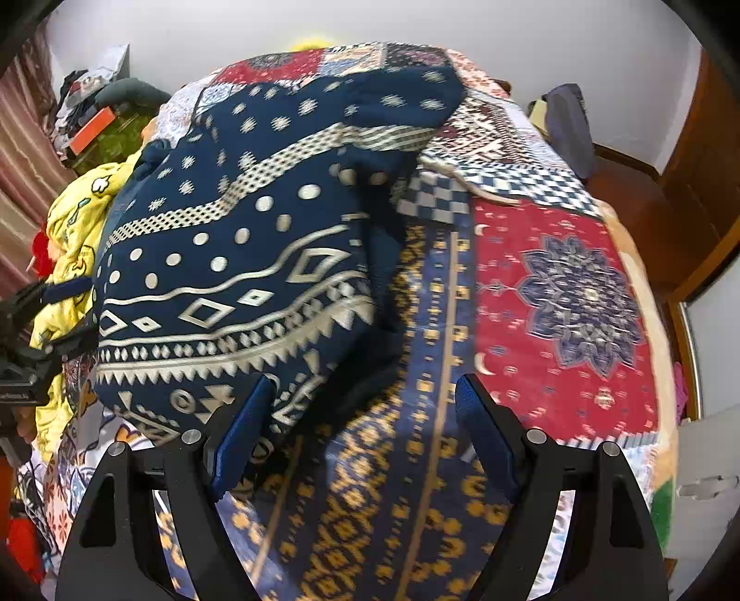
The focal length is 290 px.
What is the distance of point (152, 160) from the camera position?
0.353 meters

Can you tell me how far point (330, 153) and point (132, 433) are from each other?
0.667 feet

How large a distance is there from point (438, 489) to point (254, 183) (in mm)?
187

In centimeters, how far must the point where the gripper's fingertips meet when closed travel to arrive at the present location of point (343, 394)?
2.0

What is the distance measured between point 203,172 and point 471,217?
20.0 cm

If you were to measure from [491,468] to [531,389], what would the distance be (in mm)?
83

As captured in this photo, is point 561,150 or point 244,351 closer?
point 244,351

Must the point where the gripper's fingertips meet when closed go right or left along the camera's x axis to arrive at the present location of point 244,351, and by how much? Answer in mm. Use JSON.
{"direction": "left", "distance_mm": 58}

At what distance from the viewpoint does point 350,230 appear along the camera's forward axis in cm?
13.4

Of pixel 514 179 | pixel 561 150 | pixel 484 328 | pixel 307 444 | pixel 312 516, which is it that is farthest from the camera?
pixel 561 150

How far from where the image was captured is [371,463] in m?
0.124

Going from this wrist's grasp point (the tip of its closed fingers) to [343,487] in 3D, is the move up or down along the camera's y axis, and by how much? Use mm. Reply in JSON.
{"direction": "down", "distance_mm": 50}

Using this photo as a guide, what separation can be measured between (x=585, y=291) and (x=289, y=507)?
229 millimetres

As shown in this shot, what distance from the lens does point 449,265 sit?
0.183m

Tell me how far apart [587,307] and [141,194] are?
331 millimetres

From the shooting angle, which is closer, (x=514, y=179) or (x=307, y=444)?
(x=307, y=444)

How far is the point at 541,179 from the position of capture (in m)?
0.250

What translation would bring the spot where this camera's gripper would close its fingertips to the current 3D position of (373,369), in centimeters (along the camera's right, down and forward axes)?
(0.5, -0.3, 2.0)

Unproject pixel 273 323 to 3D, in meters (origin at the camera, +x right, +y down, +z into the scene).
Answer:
(-0.043, 0.008, 0.133)

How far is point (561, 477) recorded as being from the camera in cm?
5.0

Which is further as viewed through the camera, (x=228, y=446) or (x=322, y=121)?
(x=322, y=121)

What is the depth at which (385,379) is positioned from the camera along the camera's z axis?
14.7cm

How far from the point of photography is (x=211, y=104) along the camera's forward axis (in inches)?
15.47

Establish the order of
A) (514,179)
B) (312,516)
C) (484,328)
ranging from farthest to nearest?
1. (514,179)
2. (484,328)
3. (312,516)

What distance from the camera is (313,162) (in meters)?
0.135

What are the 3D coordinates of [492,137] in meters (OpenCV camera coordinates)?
(0.189, -0.245, 0.327)

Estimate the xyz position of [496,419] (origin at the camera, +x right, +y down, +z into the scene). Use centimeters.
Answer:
(4.2, 3.6, 7.8)
